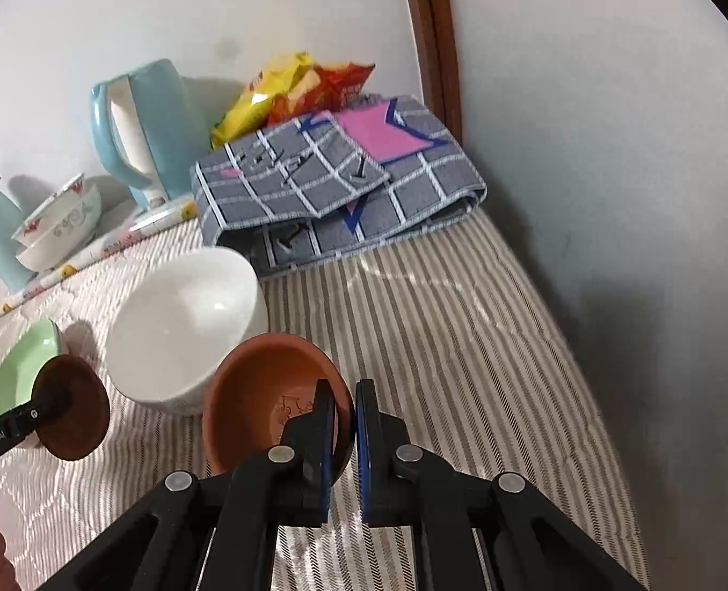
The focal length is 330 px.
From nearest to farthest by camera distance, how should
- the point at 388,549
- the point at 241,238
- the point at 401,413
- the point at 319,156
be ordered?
the point at 388,549, the point at 401,413, the point at 241,238, the point at 319,156

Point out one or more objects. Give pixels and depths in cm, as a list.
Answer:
- orange-brown clay bowl [263,390]: 13.7 cm
- white bowl [186,323]: 22.5 cm

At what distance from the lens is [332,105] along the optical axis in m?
0.340

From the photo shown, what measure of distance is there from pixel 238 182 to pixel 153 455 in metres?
0.252

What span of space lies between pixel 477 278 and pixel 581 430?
13.7cm

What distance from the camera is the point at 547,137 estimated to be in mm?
300

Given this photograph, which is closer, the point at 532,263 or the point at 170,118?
the point at 170,118

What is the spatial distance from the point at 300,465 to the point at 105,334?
1.051 ft

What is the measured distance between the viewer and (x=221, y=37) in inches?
14.00

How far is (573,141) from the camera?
26.1 cm

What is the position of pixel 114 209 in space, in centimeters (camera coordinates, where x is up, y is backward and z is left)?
(16.3, -46.3, 45.3)

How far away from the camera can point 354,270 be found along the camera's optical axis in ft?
0.883

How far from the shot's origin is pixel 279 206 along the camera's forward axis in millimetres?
265

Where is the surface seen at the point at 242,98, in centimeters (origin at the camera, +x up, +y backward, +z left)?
(27.5, -37.8, 16.3)

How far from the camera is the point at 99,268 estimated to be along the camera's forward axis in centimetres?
34.9

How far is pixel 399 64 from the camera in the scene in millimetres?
455

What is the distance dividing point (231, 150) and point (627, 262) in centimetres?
42.1

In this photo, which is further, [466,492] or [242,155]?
[242,155]
